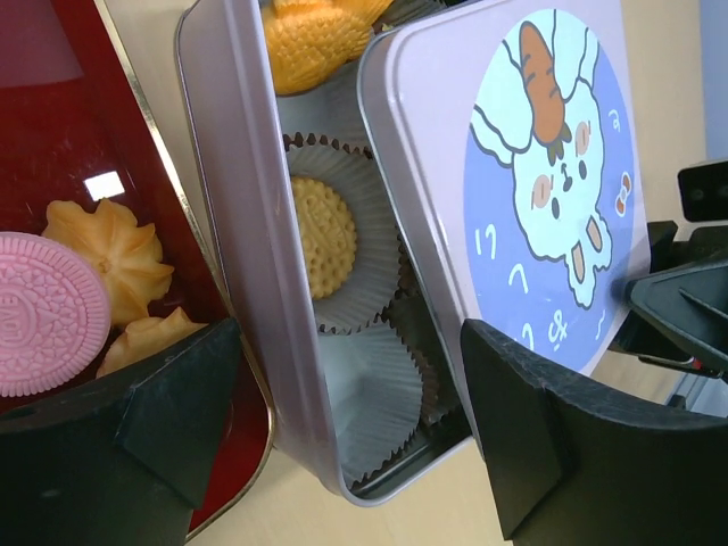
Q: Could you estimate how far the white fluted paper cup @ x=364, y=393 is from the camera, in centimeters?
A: 20.7 cm
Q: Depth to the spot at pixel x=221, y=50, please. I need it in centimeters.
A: 12.7 cm
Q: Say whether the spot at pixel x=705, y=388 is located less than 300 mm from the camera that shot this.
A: no
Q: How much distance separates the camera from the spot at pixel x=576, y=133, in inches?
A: 7.8 in
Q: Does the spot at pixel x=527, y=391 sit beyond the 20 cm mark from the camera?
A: no
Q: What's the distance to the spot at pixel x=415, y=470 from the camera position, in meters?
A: 0.167 m
